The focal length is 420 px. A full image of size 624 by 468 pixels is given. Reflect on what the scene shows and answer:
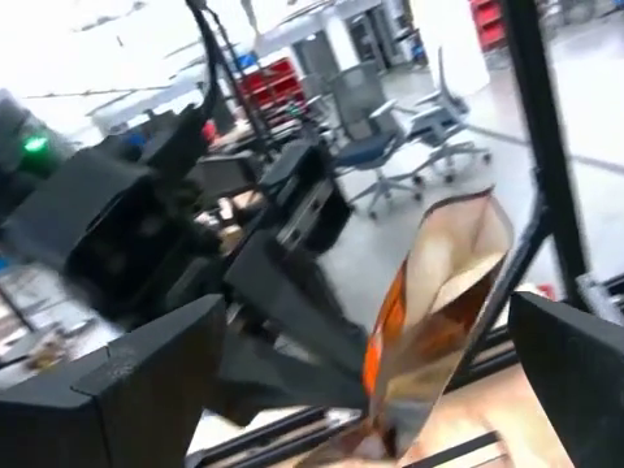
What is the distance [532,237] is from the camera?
0.622 meters

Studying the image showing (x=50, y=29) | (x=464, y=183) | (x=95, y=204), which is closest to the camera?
(x=95, y=204)

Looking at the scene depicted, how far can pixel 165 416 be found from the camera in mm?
76

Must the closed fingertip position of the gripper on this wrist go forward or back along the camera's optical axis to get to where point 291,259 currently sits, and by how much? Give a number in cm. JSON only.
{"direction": "forward", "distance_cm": 8.2}

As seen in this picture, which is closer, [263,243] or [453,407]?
[263,243]

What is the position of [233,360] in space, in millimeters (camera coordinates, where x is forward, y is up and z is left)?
(164, -49, 30)

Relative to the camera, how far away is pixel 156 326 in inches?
3.33

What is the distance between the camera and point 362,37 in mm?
4697

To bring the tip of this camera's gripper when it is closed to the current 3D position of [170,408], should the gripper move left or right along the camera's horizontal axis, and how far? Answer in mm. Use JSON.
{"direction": "left", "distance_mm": 41}

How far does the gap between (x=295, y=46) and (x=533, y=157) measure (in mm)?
4435

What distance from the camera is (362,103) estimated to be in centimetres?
346.5

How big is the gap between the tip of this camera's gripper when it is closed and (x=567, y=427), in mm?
50

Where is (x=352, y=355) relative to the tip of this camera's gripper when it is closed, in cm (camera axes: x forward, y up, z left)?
(4.5, -2.5, 0.0)

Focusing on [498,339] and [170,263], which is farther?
[498,339]

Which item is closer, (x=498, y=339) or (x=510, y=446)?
(x=510, y=446)

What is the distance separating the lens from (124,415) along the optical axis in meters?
0.064

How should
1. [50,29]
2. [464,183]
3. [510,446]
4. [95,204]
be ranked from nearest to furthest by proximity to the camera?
[95,204]
[510,446]
[464,183]
[50,29]

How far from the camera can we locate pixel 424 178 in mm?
3750

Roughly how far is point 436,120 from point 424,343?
12.011ft

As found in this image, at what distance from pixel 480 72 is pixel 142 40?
364.4 cm

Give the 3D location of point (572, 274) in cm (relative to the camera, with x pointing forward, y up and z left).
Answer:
(60.8, -6.1, -39.1)

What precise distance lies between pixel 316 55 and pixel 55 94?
2.636 meters

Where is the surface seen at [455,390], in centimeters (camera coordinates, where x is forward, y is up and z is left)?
(66.7, -25.4, -23.3)

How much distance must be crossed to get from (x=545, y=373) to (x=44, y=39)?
5.005 metres

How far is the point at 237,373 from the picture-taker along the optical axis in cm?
16.5

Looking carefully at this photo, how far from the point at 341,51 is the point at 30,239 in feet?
16.323

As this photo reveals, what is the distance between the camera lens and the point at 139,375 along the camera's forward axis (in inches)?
2.69
